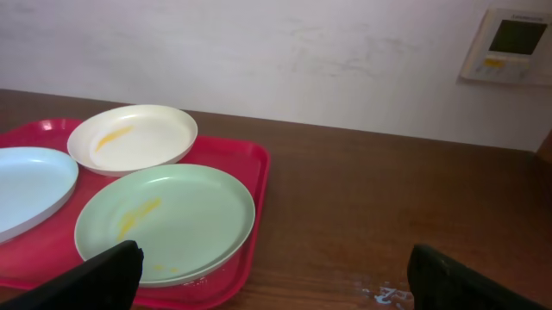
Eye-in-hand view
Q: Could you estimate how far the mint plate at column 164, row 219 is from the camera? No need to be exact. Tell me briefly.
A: About 330 millimetres.
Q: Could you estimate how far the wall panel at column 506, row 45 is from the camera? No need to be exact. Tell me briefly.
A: About 514 millimetres.
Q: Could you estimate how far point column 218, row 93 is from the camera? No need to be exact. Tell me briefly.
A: About 609 millimetres.
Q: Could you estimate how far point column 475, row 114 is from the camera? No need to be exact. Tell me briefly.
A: About 597 millimetres.
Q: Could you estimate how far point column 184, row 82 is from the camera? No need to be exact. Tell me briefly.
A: About 602 millimetres.
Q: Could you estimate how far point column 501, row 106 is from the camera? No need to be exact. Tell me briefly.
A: About 583 millimetres.
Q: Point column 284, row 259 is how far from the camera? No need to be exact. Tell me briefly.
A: Roughly 308 millimetres from the viewpoint.
